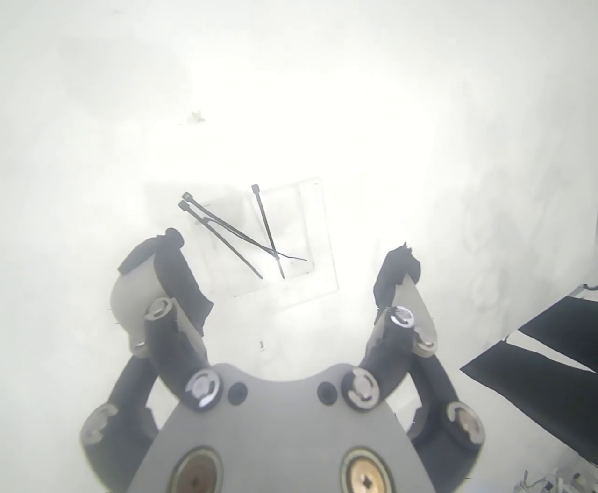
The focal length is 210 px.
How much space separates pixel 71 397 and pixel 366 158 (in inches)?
13.17

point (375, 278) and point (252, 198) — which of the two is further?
point (375, 278)

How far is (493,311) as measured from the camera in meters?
0.300

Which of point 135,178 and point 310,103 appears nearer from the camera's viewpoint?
point 135,178

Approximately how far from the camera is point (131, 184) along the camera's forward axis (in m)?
0.155

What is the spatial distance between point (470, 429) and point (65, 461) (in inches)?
12.36

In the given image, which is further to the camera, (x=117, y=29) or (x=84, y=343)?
(x=84, y=343)

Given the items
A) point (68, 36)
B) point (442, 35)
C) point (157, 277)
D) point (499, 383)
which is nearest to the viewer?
point (157, 277)

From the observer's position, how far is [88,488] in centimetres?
19.7

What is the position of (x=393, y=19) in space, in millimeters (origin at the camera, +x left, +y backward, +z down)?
(-90, -178, -193)

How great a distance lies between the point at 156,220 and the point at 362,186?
0.607ft

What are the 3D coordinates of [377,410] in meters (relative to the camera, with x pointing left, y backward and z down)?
(-0.024, -0.055, 0.044)

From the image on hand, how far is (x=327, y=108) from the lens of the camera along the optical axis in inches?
7.08

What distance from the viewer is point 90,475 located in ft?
0.639

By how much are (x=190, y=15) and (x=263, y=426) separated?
23.0cm

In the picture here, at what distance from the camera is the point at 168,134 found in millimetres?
154

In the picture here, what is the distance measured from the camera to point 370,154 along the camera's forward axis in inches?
7.84

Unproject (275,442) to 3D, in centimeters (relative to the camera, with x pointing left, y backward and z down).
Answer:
(0.3, -4.7, 4.5)

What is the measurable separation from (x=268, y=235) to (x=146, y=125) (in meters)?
0.121

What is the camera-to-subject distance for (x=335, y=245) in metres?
0.210

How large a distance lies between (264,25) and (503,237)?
356 millimetres

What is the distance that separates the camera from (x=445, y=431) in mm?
61

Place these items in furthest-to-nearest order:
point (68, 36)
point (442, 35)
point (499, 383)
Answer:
point (499, 383)
point (442, 35)
point (68, 36)
